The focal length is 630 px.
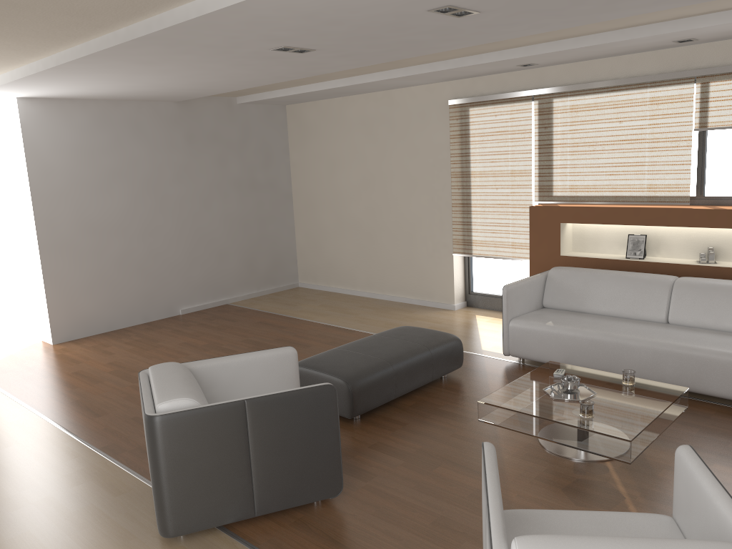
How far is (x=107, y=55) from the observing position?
4213 mm

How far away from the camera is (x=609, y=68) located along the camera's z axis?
220 inches

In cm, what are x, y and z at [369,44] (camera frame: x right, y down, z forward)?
(2, -157, 433)

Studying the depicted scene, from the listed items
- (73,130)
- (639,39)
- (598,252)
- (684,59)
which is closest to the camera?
(639,39)

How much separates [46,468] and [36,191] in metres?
3.53

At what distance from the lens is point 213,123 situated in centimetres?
780

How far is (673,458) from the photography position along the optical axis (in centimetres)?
357

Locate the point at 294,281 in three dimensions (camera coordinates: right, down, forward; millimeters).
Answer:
(-1017, 96, 8973)

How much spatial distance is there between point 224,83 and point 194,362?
10.8ft

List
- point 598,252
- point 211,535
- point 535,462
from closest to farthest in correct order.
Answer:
point 211,535 → point 535,462 → point 598,252

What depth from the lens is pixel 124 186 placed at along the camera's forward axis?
23.1ft

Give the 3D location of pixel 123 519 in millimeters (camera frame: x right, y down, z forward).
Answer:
(-1241, 1252, 3241)

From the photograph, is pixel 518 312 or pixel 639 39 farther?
pixel 518 312

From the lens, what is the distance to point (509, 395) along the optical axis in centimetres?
382

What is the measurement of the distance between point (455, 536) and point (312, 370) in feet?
5.71

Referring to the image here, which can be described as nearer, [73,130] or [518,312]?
[518,312]

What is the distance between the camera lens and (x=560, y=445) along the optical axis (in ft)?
12.4

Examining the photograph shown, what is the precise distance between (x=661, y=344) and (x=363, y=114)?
15.0 feet

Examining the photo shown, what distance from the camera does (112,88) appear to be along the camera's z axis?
19.5ft

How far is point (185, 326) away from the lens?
7.12 m

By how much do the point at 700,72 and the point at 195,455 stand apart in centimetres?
476

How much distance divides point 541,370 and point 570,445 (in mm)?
875

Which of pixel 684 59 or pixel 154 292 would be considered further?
pixel 154 292
